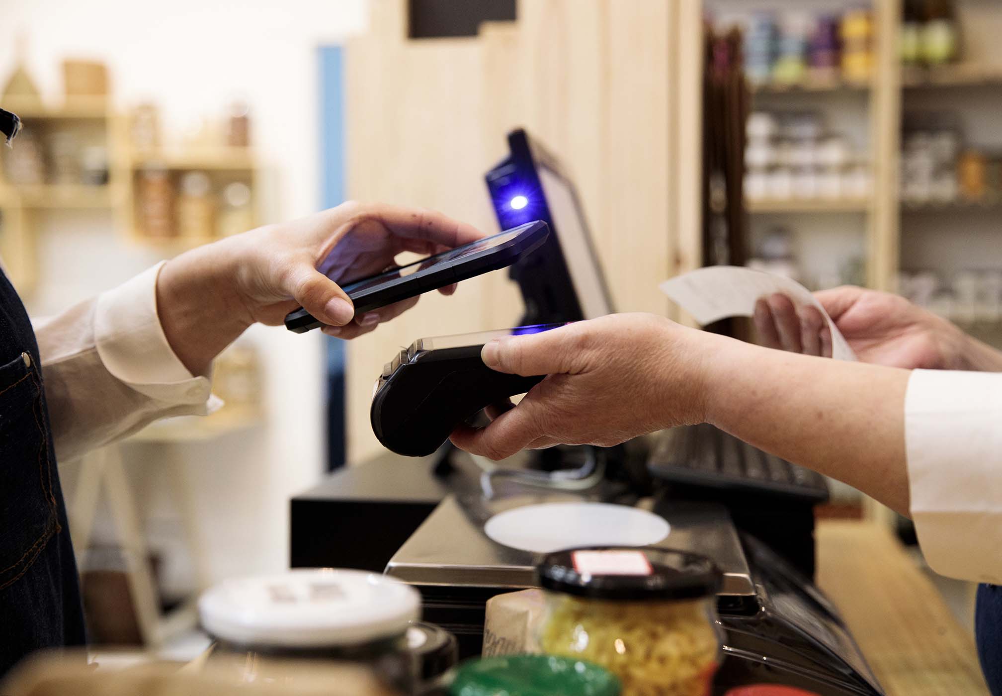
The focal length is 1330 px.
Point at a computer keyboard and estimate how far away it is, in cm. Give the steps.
Position in the image: (727, 465)
Opposite edges: (653, 448), (826, 488)
Apparent size = √((826 - 653)² + (488 - 448)²) = 178 px
True size ≈ 11.8 cm
Distance = focal length × true size / apparent size = 1330 × 11.8 / 178 = 88.2 cm
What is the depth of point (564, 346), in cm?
66.9
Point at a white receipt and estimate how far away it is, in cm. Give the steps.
Position in the image: (741, 296)
Opposite edges: (663, 282), (852, 350)
Apparent size = √((852 - 663)² + (350 - 282)²) = 201 px
True size ≈ 12.9 cm
Distance = focal length × true size / apparent size = 1330 × 12.9 / 201 = 85.4 cm
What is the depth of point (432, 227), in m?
0.86
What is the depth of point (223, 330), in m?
0.86
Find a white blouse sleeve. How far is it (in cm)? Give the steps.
Position in the image: (114, 369)
Opposite edges: (58, 455), (160, 263)
Apparent size = √((160 - 58)² + (455 - 263)²) = 217 px
True size ≈ 13.6 cm
Distance = focal length × true size / apparent size = 1330 × 13.6 / 217 = 83.4 cm
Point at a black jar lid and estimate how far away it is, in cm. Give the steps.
Position in the image: (628, 572)
Opposite edges: (536, 570), (720, 576)
Apparent size = √((720 - 536)² + (576 - 570)²) = 184 px
True size ≈ 7.2 cm
Distance = focal length × true size / apparent size = 1330 × 7.2 / 184 = 52.0 cm
